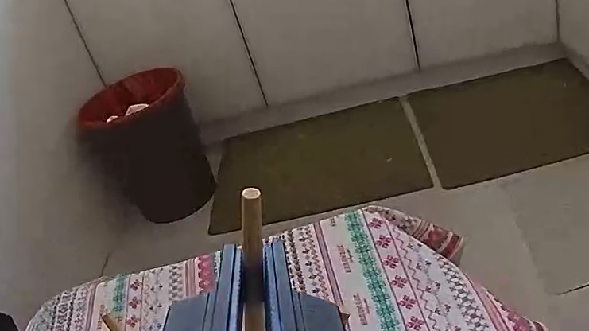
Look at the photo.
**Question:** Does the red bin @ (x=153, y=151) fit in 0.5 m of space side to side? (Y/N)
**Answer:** Y

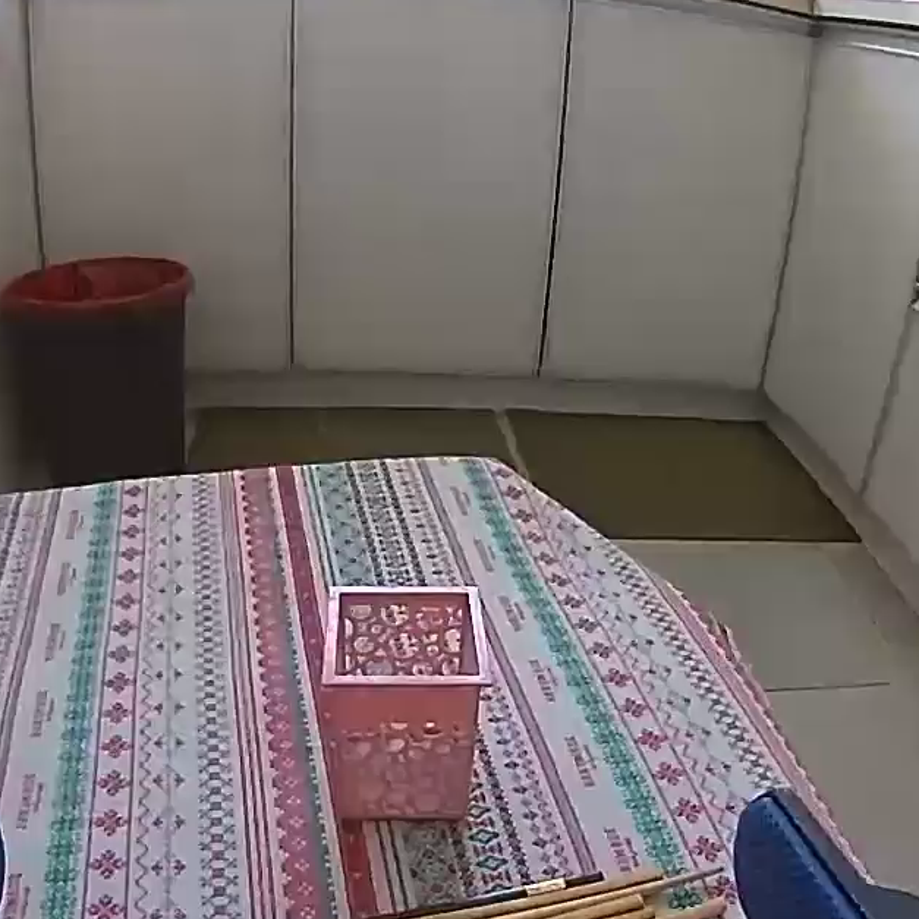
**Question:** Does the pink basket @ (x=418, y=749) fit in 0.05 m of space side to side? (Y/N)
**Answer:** N

